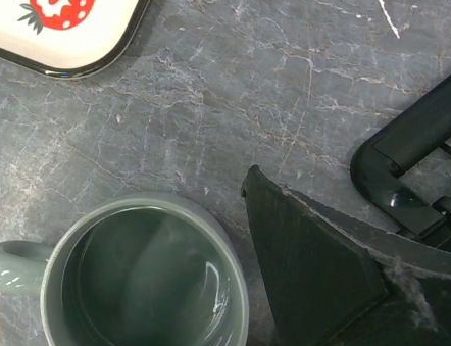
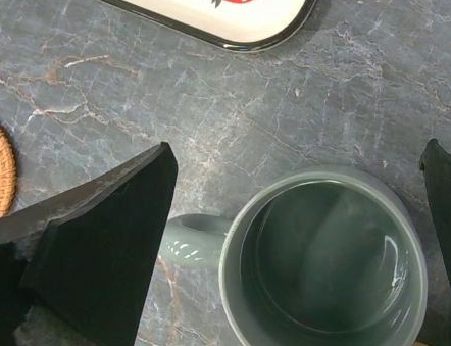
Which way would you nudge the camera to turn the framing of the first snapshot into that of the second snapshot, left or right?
left
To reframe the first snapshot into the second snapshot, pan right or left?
left
